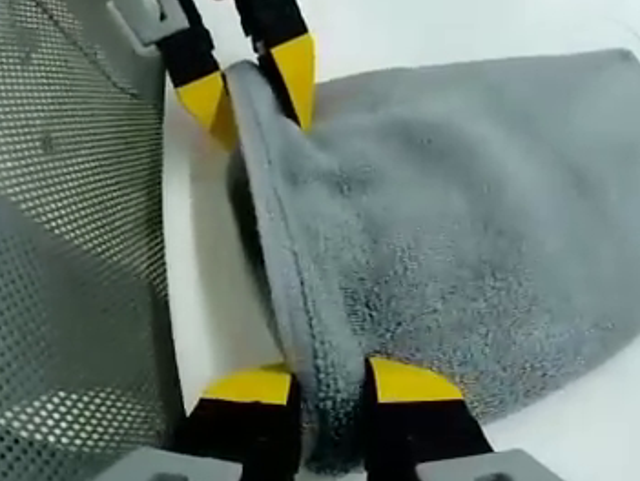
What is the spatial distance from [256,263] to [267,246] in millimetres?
41

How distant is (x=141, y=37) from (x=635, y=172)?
27.3cm

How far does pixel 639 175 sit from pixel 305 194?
205mm

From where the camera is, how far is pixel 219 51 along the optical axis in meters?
0.234

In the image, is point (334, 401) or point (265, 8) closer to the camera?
point (334, 401)

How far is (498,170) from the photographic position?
6.62 inches

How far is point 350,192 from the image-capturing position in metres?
0.161

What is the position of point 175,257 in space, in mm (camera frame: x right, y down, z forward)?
(-62, 9, 160)

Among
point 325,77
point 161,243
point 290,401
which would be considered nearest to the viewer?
point 290,401

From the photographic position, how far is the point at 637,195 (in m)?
0.169

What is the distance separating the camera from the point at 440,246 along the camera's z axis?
0.491 ft

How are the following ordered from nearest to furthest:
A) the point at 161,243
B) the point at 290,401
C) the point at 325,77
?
the point at 290,401, the point at 161,243, the point at 325,77

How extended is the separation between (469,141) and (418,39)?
0.132 metres

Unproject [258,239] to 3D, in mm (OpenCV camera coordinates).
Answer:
(-26, 0, 162)

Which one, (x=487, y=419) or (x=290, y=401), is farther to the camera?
(x=487, y=419)

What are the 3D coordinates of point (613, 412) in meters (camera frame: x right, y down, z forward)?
(0.130, 0.083, 0.123)

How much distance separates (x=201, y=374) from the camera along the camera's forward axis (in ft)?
0.446

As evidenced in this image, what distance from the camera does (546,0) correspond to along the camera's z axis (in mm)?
343

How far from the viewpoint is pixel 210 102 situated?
14.4cm

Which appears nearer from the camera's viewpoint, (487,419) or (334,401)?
(334,401)

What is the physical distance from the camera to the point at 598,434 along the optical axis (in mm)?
119

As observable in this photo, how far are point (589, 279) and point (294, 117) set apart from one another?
0.156m

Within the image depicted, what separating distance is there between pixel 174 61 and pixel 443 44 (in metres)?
0.214
